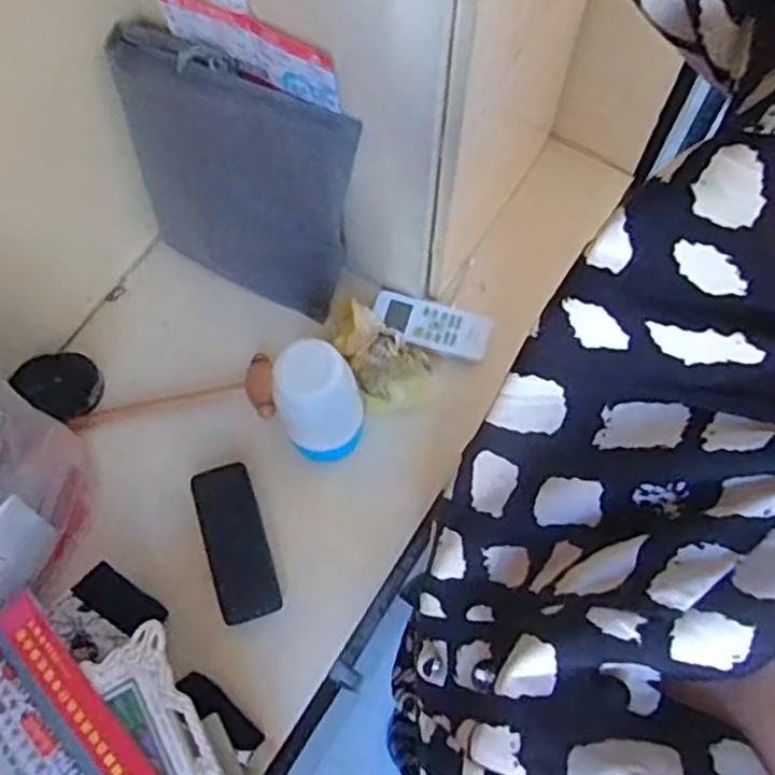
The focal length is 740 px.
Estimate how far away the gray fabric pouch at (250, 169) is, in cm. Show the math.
Edges: (105, 42), (352, 167)
Actual size across the line of sight ≈ 27.9 cm
Size in the image = √((352 - 105)² + (167 - 42)²) = 277 px
Depth = focal length · actual size / size in the image = 740 · 27.9 / 277 = 74.5 cm
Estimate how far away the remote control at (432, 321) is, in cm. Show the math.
Edges: (372, 309), (488, 343)
Actual size across the line of sight ≈ 13.2 cm
Size in the image = √((488 - 372)² + (343 - 309)²) = 121 px
Depth = focal length · actual size / size in the image = 740 · 13.2 / 121 = 80.7 cm
